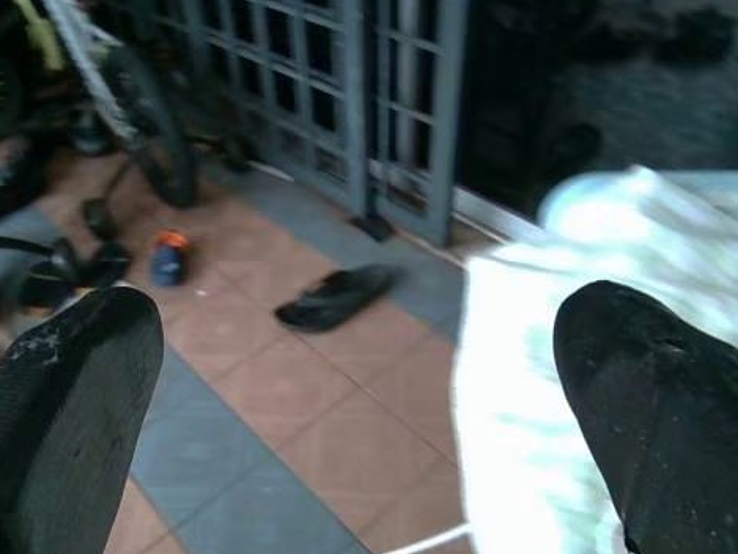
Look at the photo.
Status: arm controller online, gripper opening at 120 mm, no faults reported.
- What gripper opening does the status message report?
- The status message reports a gripper opening of 120 mm.
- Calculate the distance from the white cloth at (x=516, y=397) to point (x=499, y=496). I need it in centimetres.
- About 5.1 centimeters
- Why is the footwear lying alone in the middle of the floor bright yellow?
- It isn't yellow; the footwear in the middle of the floor is black.
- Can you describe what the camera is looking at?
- The blurry view shows a tiled floor in reddish-brown and grey, with a metal grille gate along the back and part of a bicycle at the upper left. Some footwear and a small blue and orange item lie on the floor, and white material hangs on the right. Two dark gripper fingers reach in from the sides.
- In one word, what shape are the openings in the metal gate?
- Rectangular
